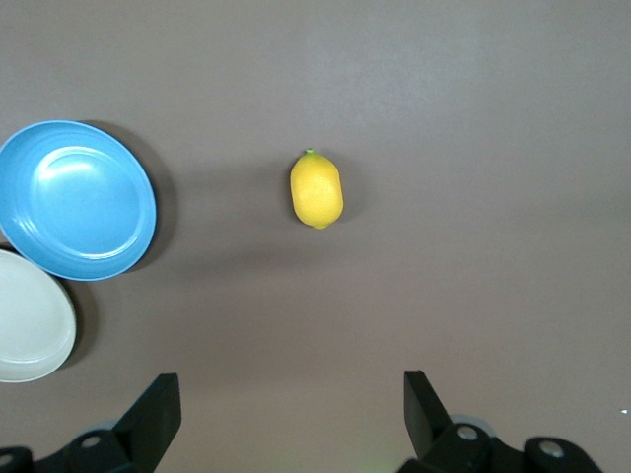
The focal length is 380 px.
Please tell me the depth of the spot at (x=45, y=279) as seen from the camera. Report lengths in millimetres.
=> Approximately 501mm.
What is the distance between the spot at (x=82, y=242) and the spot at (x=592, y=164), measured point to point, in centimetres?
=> Approximately 65.3cm.
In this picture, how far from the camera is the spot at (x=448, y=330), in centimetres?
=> Approximately 53.7cm.
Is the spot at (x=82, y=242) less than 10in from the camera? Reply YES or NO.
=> NO.
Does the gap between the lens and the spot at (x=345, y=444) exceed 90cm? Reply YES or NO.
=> NO.
